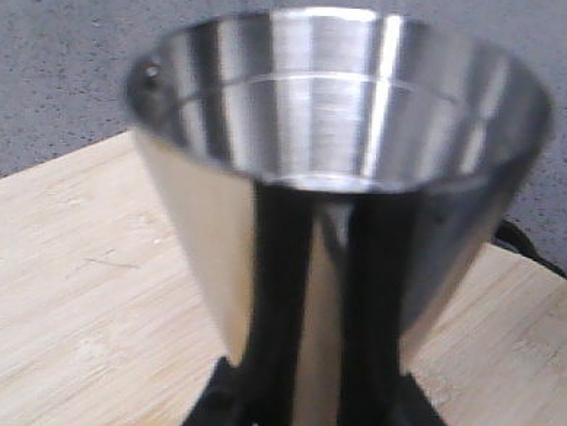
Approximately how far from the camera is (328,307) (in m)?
0.074

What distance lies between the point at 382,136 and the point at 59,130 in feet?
0.990

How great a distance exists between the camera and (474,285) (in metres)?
0.270

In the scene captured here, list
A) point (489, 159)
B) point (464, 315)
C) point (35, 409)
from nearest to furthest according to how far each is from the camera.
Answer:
1. point (489, 159)
2. point (35, 409)
3. point (464, 315)

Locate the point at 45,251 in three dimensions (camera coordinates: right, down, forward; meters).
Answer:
(-0.088, 0.014, 0.272)

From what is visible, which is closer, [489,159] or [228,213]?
[228,213]

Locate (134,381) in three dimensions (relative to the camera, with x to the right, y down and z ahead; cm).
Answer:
(-4.6, 5.2, 22.7)

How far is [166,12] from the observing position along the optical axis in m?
0.506

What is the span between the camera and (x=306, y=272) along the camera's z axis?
0.231ft

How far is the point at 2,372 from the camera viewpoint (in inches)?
8.96

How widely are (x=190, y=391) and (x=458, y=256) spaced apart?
166 millimetres

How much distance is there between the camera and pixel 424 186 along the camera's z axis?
0.214 ft

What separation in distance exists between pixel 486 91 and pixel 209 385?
0.175ft

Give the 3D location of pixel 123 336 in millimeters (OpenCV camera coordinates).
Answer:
(-53, 41, 241)

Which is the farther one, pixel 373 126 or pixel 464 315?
pixel 464 315

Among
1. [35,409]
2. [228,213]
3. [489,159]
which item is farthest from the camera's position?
[35,409]

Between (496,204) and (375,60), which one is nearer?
(496,204)

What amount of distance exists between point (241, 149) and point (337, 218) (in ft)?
0.135

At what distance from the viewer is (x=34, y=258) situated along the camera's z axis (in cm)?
26.9

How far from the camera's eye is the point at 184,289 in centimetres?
26.0

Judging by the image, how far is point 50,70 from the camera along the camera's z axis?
0.424 metres

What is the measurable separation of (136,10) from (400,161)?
44.1cm
